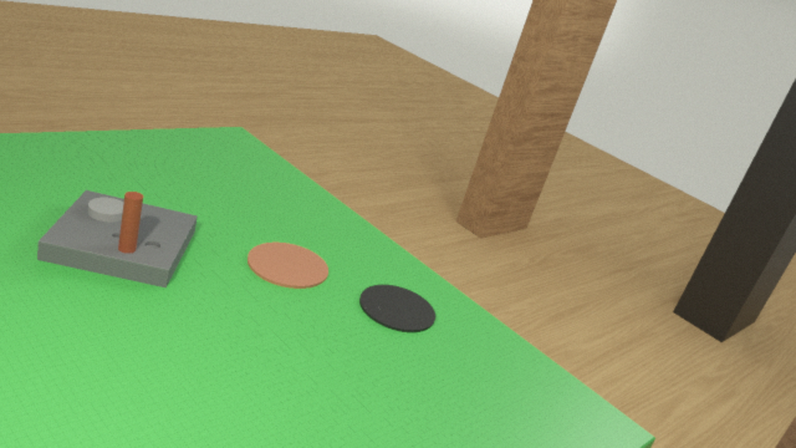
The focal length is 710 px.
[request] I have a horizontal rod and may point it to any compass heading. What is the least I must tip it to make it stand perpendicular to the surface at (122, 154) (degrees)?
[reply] ~90°
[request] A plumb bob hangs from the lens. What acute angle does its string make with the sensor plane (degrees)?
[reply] ~25°
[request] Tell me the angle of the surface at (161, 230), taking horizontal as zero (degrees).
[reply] ~0°
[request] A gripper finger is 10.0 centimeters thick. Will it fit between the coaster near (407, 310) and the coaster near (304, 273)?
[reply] Nope
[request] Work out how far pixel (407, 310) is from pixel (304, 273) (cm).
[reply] ~13.7 centimeters
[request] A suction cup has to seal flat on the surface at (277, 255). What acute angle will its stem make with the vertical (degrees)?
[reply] ~0°
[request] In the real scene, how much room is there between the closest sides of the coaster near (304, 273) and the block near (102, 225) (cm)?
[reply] ~7.4 centimeters
